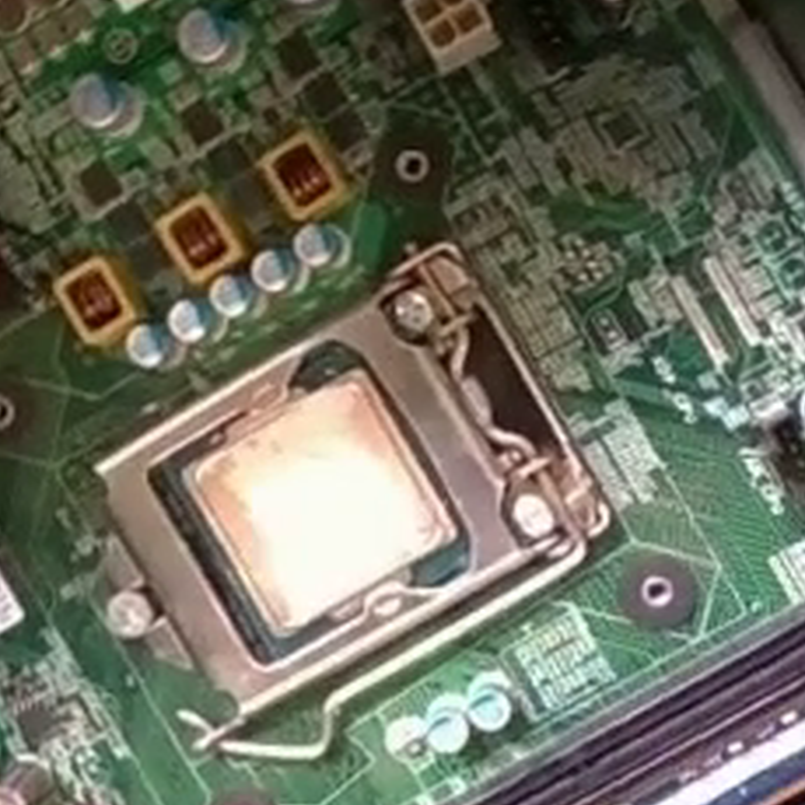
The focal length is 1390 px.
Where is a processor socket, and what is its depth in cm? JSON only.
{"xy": [316, 526], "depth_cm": 21.0}
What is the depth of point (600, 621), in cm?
21.5
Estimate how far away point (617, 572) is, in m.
0.214
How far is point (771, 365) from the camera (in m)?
0.211
